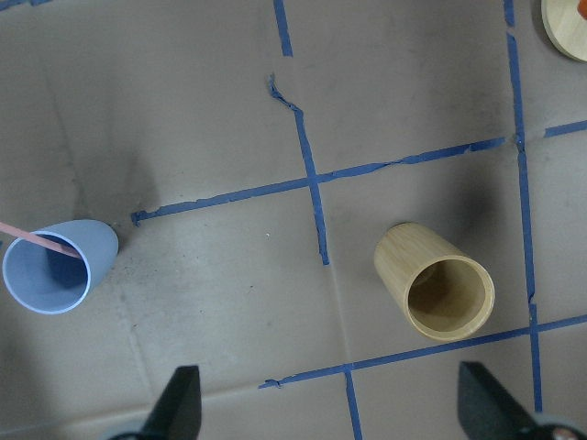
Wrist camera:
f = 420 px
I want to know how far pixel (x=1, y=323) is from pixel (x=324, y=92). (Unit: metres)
That's roughly 0.461 m.
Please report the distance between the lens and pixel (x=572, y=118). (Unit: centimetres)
47.0 cm.
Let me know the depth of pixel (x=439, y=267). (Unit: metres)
It's roughly 0.482 m from the lens.
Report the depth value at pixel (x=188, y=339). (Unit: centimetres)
It's 51.1 cm away.
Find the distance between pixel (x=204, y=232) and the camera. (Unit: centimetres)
Close to 48.2 cm.
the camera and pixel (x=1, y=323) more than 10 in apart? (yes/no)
Yes.
